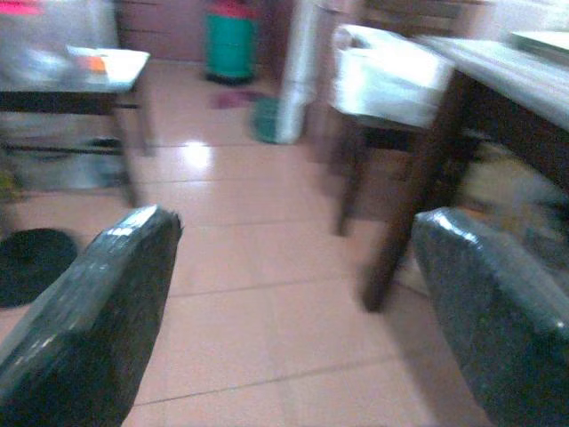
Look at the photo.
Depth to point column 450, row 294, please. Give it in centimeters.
8.2 cm.

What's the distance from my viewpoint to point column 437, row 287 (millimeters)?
88 mm.

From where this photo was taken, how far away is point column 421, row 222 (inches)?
3.8 in.

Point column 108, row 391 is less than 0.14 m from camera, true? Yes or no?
Yes.

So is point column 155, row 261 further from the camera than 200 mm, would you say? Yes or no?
No.

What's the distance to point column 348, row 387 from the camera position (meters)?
0.854 m.

